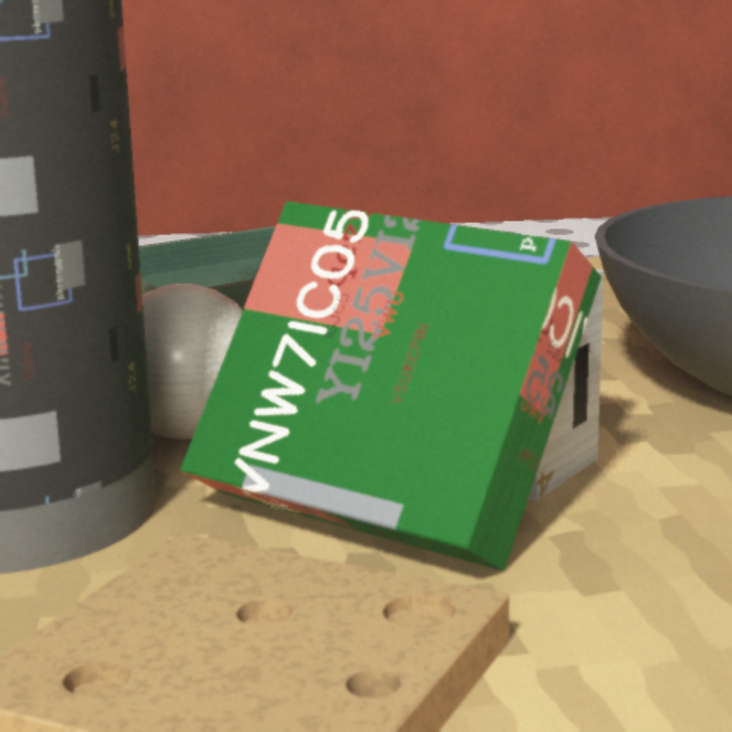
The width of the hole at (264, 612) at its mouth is 11 mm.
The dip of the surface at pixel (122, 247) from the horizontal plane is 90°.
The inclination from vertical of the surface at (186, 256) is 0°.
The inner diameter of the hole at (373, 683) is 10 mm.
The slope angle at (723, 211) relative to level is 74°.
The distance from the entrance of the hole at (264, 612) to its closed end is 4 mm.
